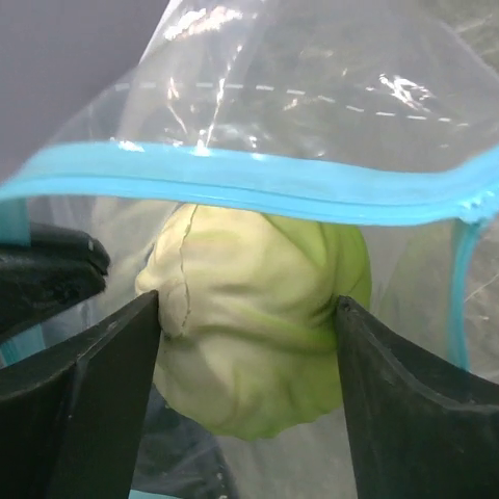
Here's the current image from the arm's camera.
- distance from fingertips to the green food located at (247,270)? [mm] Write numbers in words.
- Twenty-two millimetres
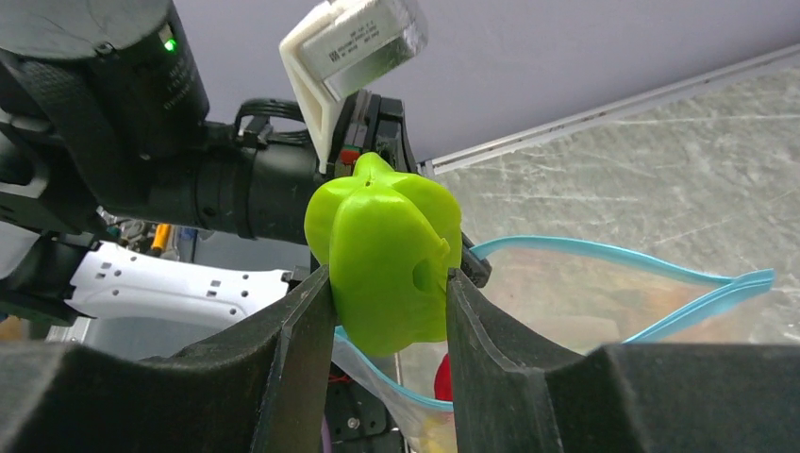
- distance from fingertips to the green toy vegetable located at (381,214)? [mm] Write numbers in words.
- Thirty-nine millimetres
